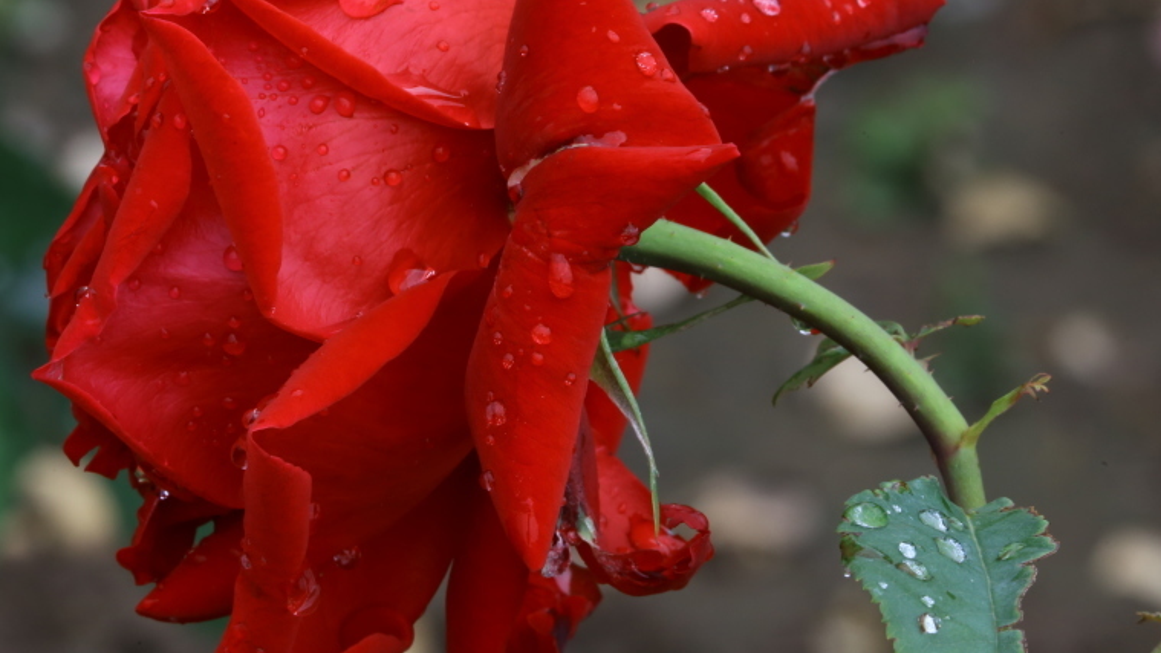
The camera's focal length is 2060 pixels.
<question>Distance from camera to pixel column 456, row 12: does it exceed 15 cm?</question>
<answer>yes</answer>
<question>Depth to the curled red petal @ column 559, row 318, please.</question>
<answer>21 cm</answer>
<question>What distance separates pixel column 566, row 25 from the camera?</question>
<answer>22 cm</answer>
<question>Please report the distance between the lens and the small green leaflet @ column 950, row 595.</question>
<answer>22 cm</answer>
<question>Distance of pixel column 762, row 123 from the lens?</question>
<answer>26 cm</answer>
